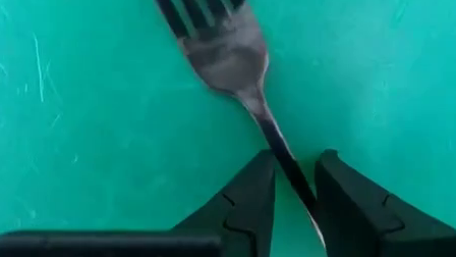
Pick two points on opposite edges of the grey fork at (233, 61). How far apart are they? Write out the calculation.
True span ≈ 2.0 cm
Opposite edges: (202, 79), (264, 44)
Span in pixels = √((264 − 202)² + (79 − 44)²) = 71 px
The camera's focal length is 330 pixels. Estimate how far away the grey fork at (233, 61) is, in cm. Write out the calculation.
Depth = focal length × true span ÷ span in pixels = 330 × 2.0 ÷ 71 = 9.3 cm
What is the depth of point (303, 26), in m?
0.094
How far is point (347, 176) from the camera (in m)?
0.084
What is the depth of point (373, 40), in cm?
9.6
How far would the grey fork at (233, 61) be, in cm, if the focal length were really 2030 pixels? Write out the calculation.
Depth = focal length × true span ÷ span in pixels = 2030 × 2.0 ÷ 71 = 57.2 cm
